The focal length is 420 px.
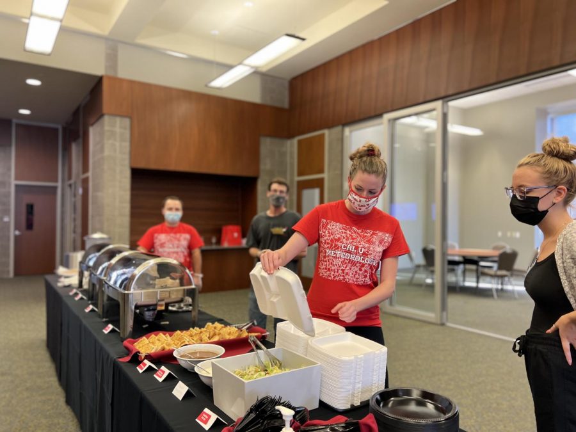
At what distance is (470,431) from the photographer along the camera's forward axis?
8.62ft

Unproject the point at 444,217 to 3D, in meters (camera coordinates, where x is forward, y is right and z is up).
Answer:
(5.27, 1.97, -0.02)

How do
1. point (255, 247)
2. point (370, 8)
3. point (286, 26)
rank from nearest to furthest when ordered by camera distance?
point (255, 247) < point (370, 8) < point (286, 26)

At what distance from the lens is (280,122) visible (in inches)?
316

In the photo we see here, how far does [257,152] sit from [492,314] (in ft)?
15.4

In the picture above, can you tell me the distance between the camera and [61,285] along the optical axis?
12.2ft

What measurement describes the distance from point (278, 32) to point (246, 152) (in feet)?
6.97

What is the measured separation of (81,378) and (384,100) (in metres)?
5.05

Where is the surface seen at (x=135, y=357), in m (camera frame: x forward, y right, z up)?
(1.74, -0.63, -0.59)

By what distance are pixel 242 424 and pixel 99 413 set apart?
4.38 ft

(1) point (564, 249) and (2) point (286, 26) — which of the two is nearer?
(1) point (564, 249)

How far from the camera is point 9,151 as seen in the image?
945 centimetres

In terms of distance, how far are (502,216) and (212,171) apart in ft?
19.9

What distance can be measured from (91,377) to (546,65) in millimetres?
4675

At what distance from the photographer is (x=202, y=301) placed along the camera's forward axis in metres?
6.45

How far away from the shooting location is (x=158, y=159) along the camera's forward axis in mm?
6770

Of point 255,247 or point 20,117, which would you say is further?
point 20,117

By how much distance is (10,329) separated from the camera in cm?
489

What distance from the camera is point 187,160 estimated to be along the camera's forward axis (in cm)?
705

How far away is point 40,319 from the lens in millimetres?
5414

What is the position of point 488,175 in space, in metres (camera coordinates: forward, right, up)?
(9.15, 4.37, 0.89)

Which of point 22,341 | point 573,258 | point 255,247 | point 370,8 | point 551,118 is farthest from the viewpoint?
point 551,118
